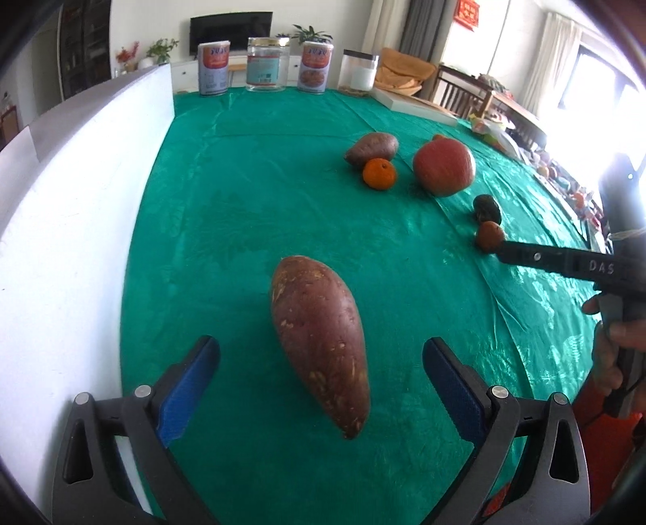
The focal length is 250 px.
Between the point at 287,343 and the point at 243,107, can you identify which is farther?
the point at 243,107

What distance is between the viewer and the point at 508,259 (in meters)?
0.167

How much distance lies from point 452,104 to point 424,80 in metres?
0.424

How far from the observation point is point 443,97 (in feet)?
5.787

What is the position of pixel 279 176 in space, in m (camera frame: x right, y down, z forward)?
(-0.038, -0.085, 0.220)

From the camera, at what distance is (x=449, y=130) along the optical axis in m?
0.461

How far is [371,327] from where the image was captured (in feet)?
0.467

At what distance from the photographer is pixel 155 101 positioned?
188mm

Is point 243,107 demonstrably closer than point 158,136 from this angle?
No

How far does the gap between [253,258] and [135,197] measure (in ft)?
0.407

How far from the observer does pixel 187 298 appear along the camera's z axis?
0.439 feet

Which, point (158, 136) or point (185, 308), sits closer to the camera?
point (185, 308)

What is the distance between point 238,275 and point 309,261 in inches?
2.09

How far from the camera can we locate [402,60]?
167.7cm

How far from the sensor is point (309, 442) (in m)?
0.099

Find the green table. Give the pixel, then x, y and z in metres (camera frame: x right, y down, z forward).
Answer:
(242, 210), at (-0.061, -0.045, 0.185)

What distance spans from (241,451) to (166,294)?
0.100m

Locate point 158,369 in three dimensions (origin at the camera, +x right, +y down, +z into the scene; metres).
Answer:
(-0.087, 0.055, 0.105)

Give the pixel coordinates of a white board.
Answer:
(69, 250)
